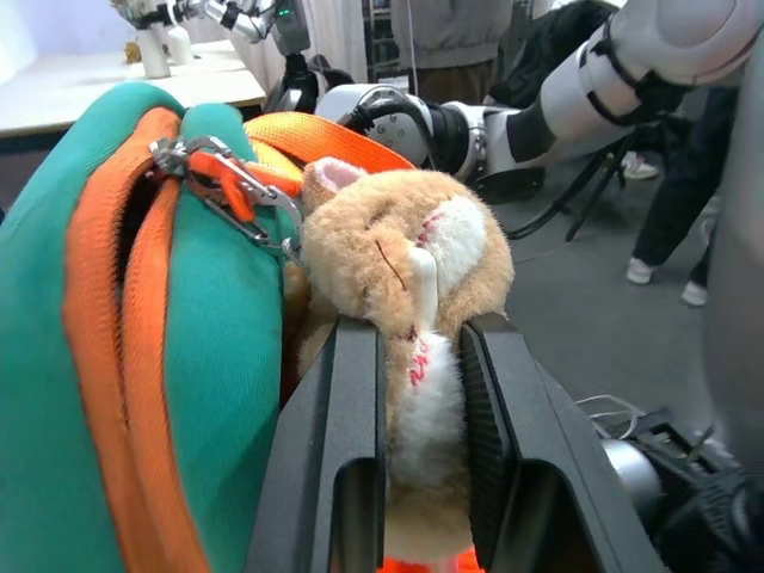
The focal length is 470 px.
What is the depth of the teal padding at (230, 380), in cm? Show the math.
Physical size ≈ 2.0 cm
Edges: (165, 378), (279, 383)
Size in the image = √((279 - 165)² + (383 - 378)²) = 114 px
Depth = focal length · physical size / size in the image = 470 · 2.0 / 114 = 8.2 cm
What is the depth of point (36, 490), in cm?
8.2
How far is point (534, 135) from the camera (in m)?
0.35
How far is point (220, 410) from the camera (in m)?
0.08
